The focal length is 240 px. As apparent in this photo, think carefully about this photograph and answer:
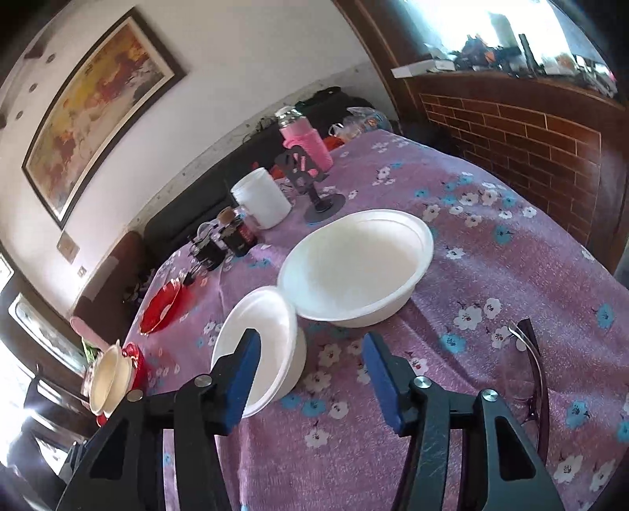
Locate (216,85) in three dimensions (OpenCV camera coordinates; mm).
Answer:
(-639, -1266, 1183)

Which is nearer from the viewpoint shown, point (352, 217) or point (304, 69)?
point (352, 217)

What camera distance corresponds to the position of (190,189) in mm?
1458

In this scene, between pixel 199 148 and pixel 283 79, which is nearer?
pixel 283 79

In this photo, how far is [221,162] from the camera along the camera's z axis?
1.392 m

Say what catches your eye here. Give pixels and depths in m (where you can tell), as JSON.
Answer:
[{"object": "shallow white bowl", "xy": [266, 346]}, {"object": "deeper white bowl", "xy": [354, 271], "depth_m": 0.264}, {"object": "spectacles", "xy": [531, 370]}]

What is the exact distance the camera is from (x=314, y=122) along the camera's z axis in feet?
4.124

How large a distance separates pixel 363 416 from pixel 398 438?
0.036 meters

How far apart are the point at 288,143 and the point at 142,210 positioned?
1730 mm

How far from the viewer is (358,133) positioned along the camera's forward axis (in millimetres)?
1008

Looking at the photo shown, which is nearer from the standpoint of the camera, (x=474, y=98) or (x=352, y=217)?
(x=352, y=217)

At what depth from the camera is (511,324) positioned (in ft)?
0.474

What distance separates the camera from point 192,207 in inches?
57.60

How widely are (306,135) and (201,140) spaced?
53.20 inches

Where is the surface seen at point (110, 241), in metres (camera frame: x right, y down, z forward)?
(-1.850, -0.281, 1.655)

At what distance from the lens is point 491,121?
55.5 centimetres

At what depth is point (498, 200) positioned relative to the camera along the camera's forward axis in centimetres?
21.6
